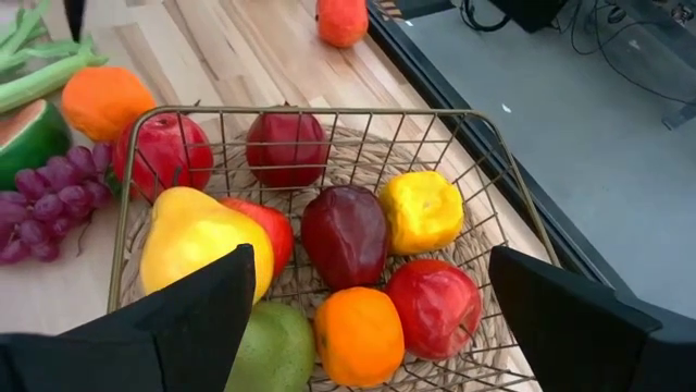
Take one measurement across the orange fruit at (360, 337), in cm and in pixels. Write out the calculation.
True size ~ 6.4 cm
Opposite edges: (318, 346), (401, 329)
Size in pixels = sqrt((401 - 318)**2 + (346 - 329)**2) = 85 px
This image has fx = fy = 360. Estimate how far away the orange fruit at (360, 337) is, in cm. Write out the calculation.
Depth = focal length * true size / size in pixels = 360 * 6.4 / 85 = 27.1 cm
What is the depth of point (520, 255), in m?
0.10
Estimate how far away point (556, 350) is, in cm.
8.0
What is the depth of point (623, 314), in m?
0.07
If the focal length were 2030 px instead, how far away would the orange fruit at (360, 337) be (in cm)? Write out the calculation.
Depth = focal length * true size / size in pixels = 2030 * 6.4 / 85 = 152.8 cm
